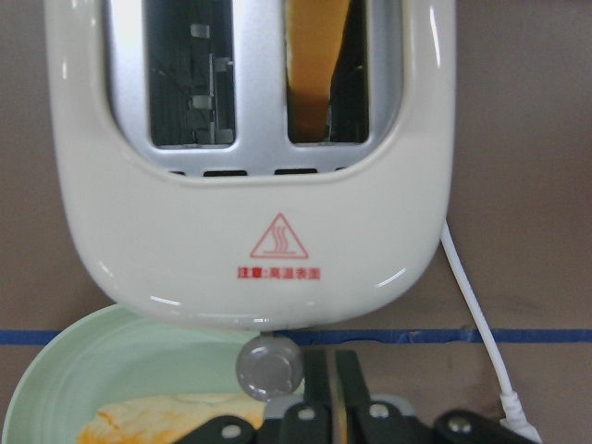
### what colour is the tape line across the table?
The tape line is blue.

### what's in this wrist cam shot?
A white two-slot toaster with a slice of bread in the right slot, above a pale green plate with a piece of food on it, with gripper fingers at the bottom edge.

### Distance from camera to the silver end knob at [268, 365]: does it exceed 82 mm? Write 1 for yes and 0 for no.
1

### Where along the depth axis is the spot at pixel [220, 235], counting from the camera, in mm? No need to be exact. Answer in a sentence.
Along the camera's viewing axis, the spot at pixel [220, 235] is 130 mm out.

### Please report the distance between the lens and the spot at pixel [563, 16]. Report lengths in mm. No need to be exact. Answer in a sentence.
The photo places the spot at pixel [563, 16] at a depth of 293 mm.

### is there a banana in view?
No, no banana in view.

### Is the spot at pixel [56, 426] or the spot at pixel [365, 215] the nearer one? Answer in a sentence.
Looking at the spot at pixel [56, 426] and the spot at pixel [365, 215], what sits nearer the lens is the spot at pixel [365, 215].

